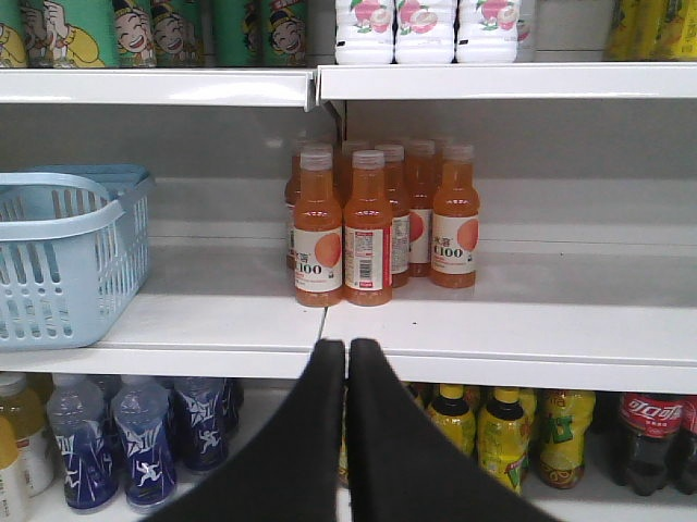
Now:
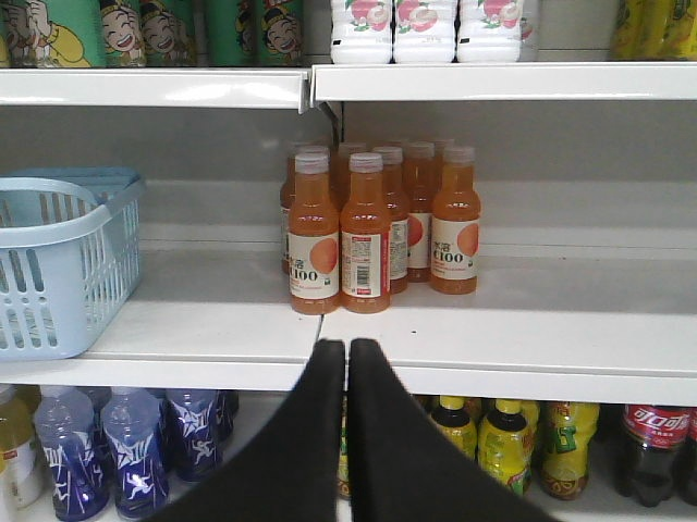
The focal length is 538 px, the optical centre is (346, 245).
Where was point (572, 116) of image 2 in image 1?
[569, 115]
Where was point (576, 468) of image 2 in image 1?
[573, 457]
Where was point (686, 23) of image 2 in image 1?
[677, 25]
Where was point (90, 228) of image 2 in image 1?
[104, 222]
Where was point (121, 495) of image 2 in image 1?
[130, 482]
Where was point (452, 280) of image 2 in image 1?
[452, 274]
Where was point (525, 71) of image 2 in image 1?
[522, 71]
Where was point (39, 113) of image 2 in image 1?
[50, 112]
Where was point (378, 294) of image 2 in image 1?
[380, 287]
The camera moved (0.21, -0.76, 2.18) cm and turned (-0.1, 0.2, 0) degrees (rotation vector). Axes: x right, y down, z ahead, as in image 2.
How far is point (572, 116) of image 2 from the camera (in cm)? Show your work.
Match in image 1: (569, 115)
Lens distortion: small
With the camera's turn undone = (569, 115) rotated by (0.1, -0.2, 0) degrees = (567, 114)
Parallax in x = 567 - 572 = -5 px, too small to triangulate
Depth ≈ 80.3 cm
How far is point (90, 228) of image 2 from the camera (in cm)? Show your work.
Match in image 1: (104, 222)
Lens distortion: small
With the camera's turn undone = (104, 222) rotated by (0.1, -0.2, 0) degrees = (102, 221)
Parallax in x = 102 - 90 = 12 px
Pixels from centre = 102 - 346 = -244 px
Depth = (focal length · move right - pixels from centre · move ahead) / parallax = (538 · 0.21 - (-244) · 2.18) / 12 = (112.98 - (-531.92)) / 12 = 644.9 / 12 = 53.7 cm
